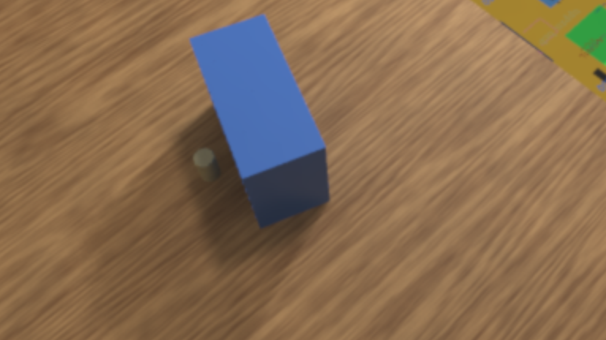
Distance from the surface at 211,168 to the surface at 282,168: 11 centimeters
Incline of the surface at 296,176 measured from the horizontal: 90 degrees
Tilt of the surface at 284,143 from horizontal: 0 degrees
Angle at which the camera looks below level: 64 degrees
